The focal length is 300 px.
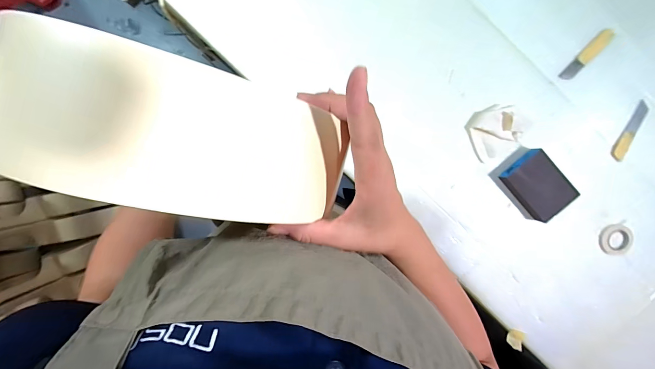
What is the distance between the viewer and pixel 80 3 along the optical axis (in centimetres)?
113.7

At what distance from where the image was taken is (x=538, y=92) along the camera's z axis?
468 mm

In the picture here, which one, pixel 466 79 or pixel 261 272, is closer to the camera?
pixel 261 272

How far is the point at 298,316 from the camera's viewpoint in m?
0.159

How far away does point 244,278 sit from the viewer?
0.173 metres

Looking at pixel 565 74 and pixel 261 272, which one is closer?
pixel 261 272

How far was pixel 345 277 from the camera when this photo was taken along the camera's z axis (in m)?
0.194

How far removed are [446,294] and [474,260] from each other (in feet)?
0.842

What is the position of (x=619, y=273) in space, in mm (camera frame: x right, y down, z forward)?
(461, 141, 473)

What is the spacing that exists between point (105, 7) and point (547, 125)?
4.819 feet

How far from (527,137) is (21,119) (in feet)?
1.935

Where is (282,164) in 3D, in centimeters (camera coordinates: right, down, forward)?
(-3.1, -1.4, 20.7)

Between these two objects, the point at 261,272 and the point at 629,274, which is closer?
the point at 261,272

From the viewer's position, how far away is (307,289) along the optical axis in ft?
0.574

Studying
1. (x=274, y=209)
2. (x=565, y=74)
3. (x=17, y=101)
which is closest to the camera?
(x=17, y=101)

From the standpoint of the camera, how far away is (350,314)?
0.565ft

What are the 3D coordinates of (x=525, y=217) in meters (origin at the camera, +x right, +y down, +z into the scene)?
(0.317, 0.053, 0.479)

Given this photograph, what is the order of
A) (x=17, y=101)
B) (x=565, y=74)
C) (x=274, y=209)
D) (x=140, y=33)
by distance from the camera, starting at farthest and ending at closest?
1. (x=140, y=33)
2. (x=565, y=74)
3. (x=274, y=209)
4. (x=17, y=101)

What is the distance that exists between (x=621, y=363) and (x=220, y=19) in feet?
2.951

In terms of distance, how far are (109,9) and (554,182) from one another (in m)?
1.508

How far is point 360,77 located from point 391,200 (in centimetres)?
9.0

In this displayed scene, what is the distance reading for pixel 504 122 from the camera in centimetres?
47.1

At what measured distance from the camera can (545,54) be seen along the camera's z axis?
19.11 inches
